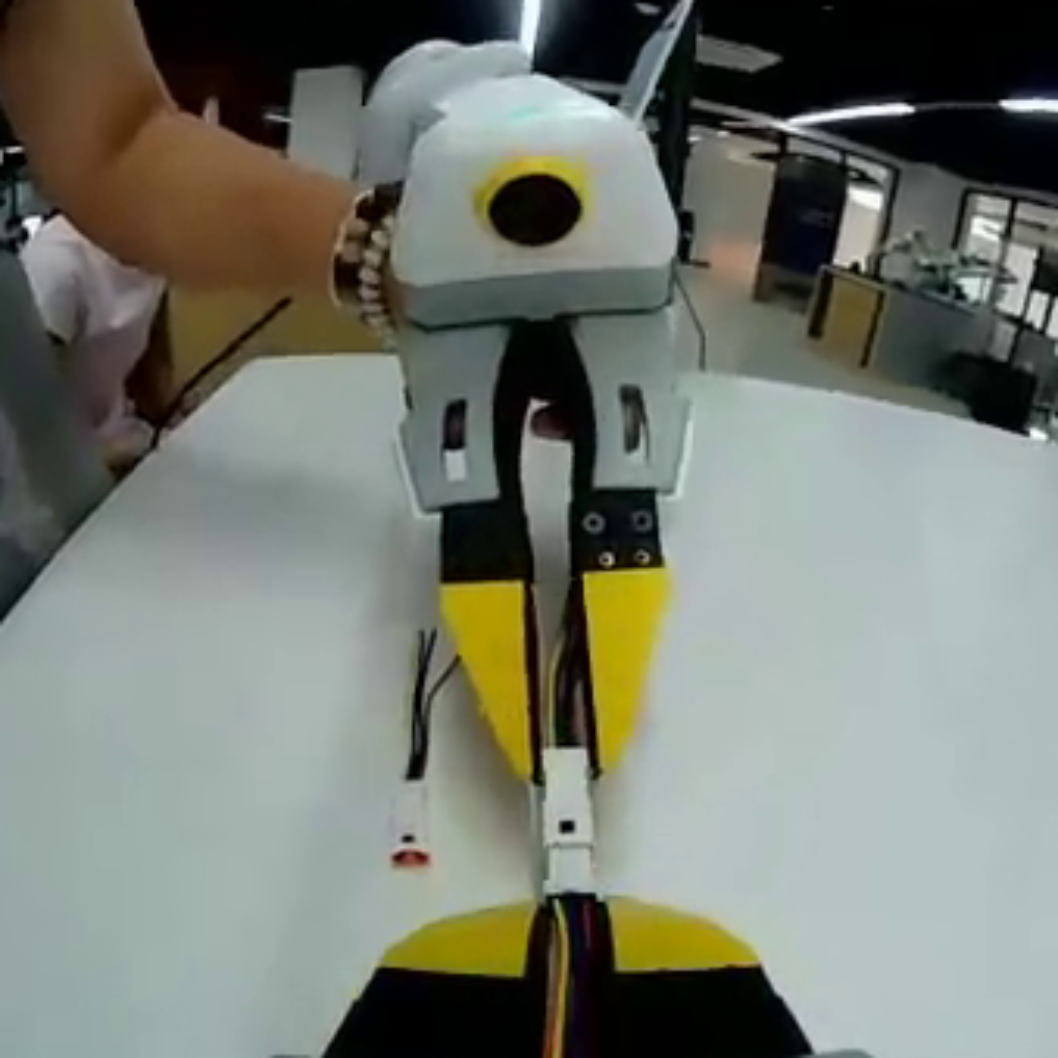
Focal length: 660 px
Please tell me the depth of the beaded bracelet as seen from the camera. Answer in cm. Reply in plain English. Measured from the camera, the beaded bracelet is 22cm away.
